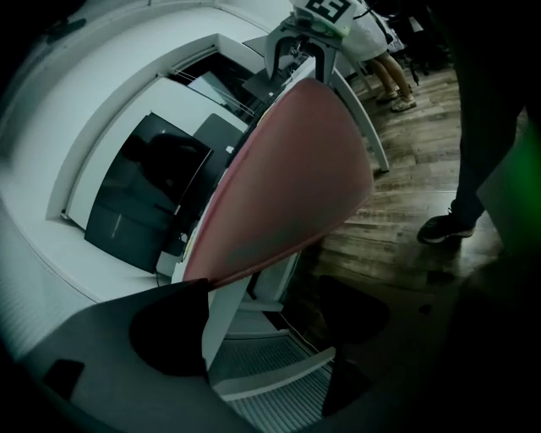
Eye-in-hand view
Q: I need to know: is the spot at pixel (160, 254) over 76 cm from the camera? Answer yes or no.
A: No.
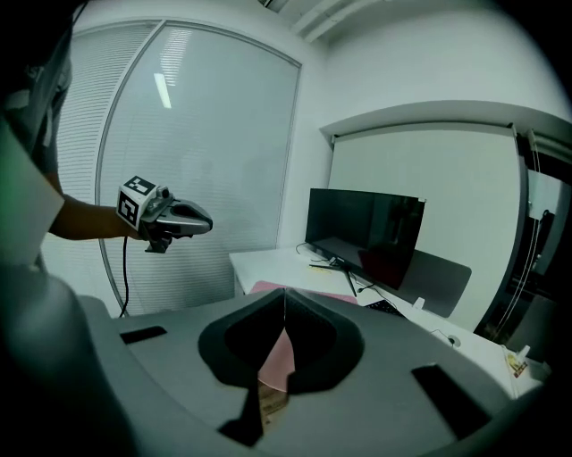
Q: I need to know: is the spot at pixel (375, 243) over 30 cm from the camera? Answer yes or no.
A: Yes.
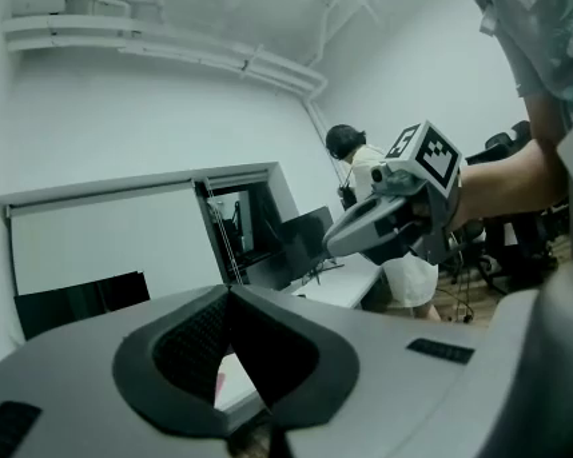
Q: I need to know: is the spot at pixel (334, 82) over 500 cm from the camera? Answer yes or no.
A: No.
